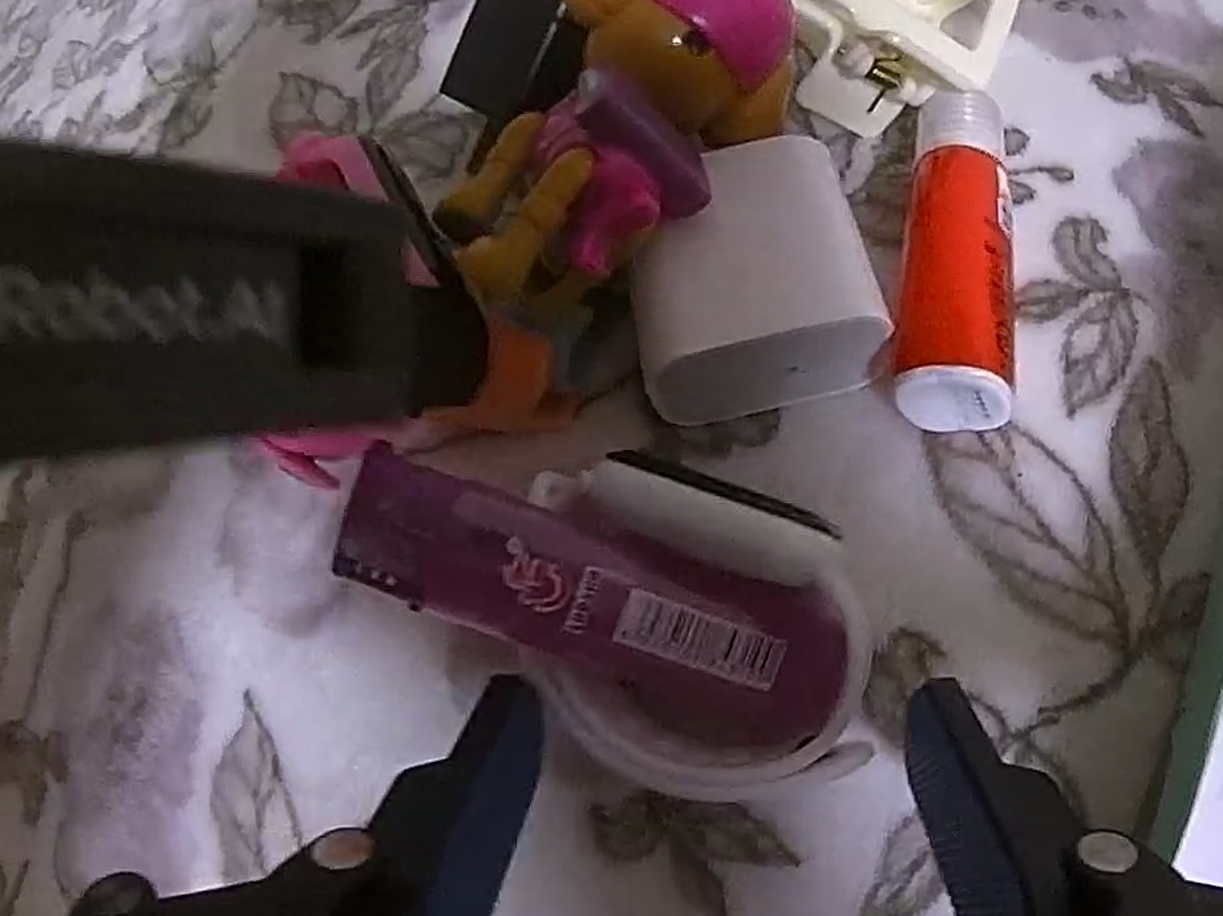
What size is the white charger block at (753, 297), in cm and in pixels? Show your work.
Actual span ~ 4.7 cm
Edge pixels: (719, 150), (780, 407)
Span in the image = sqrt((780 - 719)**2 + (407 - 150)**2) = 264 px
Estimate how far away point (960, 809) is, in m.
0.089
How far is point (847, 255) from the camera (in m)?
0.130
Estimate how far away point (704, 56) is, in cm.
12.4
